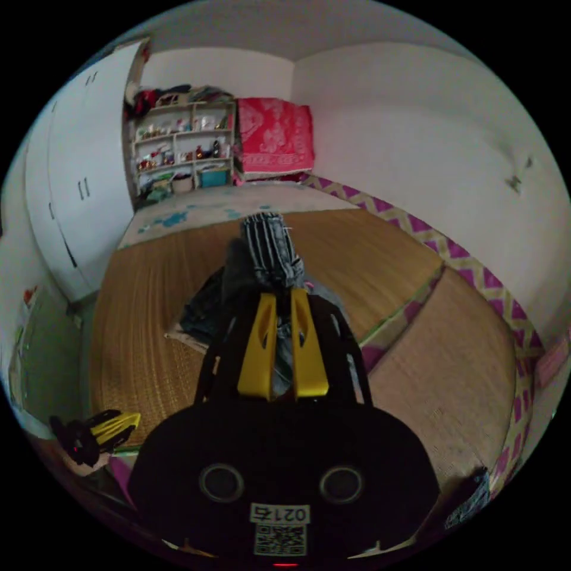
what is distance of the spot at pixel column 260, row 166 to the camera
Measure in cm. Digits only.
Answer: 185.8
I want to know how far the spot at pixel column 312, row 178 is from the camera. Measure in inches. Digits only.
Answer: 86.0
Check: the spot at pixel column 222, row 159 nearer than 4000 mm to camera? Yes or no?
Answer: yes
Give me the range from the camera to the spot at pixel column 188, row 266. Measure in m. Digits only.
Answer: 0.673
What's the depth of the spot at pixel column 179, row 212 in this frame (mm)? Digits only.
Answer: 1198
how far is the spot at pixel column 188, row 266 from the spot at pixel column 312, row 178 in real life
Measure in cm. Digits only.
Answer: 232.0
